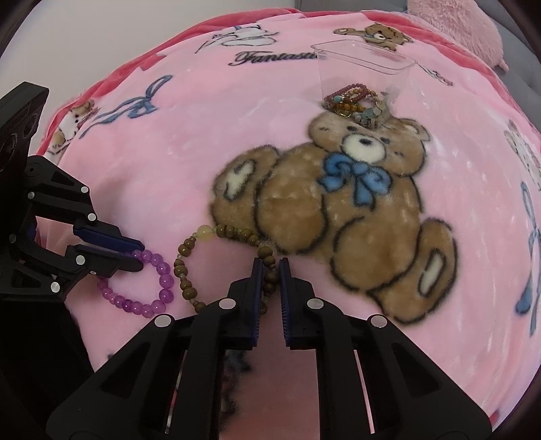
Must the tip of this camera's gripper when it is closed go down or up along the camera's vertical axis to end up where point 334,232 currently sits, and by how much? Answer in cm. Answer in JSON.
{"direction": "up", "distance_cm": 2.5}

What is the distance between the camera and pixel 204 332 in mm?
62

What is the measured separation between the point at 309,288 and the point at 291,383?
0.059 meters

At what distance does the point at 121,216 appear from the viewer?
5.98 inches

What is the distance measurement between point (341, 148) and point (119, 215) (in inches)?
8.07

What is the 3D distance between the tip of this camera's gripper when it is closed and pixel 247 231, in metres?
0.030

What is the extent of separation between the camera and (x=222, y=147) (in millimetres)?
182

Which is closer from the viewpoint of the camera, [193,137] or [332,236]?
[332,236]

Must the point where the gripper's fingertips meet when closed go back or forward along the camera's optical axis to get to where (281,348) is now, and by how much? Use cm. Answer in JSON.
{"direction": "back", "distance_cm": 3.2}

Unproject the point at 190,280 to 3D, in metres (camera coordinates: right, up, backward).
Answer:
(-0.050, -0.043, -0.122)

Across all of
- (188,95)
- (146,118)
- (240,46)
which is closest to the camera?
(146,118)

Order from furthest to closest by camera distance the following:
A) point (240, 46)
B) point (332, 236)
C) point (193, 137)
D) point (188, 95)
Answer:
point (240, 46) → point (188, 95) → point (193, 137) → point (332, 236)

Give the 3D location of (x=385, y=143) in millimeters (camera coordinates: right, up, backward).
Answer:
(108, 65, -164)

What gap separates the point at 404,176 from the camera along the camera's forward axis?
5.61 inches

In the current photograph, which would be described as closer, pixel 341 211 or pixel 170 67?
pixel 341 211

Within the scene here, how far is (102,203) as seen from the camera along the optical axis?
0.163 m

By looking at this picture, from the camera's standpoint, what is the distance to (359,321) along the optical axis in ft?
0.227

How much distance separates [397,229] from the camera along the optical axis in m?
0.123

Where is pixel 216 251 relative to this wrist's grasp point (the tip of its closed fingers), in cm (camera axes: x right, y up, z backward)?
(-3.5, 1.2, -0.2)

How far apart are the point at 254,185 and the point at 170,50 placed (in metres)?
0.578

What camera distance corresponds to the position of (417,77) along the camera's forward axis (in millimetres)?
236

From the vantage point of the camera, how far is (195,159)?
0.178 m

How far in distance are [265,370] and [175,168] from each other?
174mm

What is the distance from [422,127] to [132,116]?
1.263ft

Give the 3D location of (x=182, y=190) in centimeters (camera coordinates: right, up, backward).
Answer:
(-7.1, 2.0, -16.0)

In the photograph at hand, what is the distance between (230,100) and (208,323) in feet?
0.798
